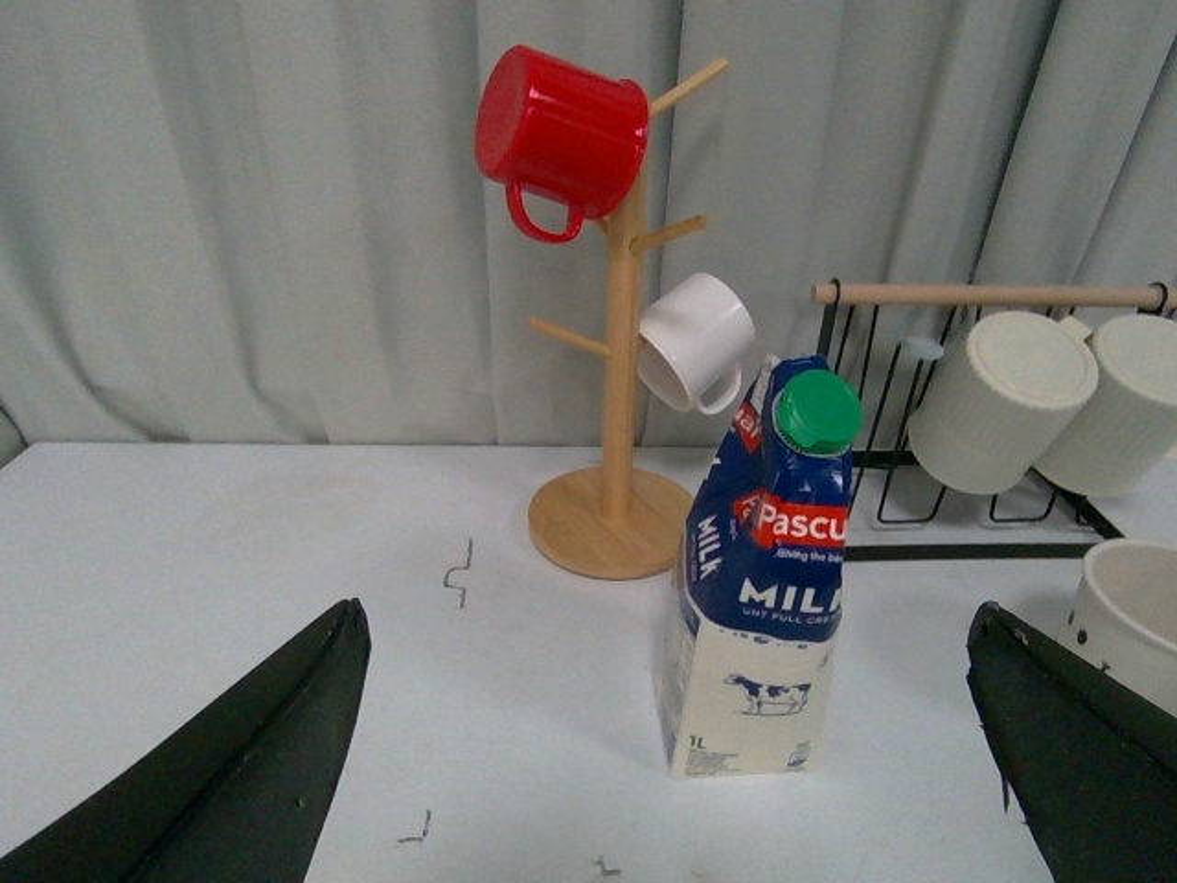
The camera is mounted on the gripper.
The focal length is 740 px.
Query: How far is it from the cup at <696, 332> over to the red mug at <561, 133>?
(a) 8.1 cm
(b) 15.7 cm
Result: (b) 15.7 cm
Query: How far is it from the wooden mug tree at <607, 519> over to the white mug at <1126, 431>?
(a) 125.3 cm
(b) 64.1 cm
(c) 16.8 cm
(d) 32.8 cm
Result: (d) 32.8 cm
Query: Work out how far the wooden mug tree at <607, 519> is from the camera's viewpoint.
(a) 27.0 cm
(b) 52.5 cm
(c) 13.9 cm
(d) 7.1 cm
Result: (b) 52.5 cm
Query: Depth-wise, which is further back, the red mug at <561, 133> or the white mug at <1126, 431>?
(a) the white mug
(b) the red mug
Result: (a) the white mug
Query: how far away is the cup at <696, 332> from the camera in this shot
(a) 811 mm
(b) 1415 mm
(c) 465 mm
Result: (c) 465 mm
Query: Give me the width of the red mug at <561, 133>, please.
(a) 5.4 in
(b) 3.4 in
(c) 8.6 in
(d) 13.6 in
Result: (b) 3.4 in
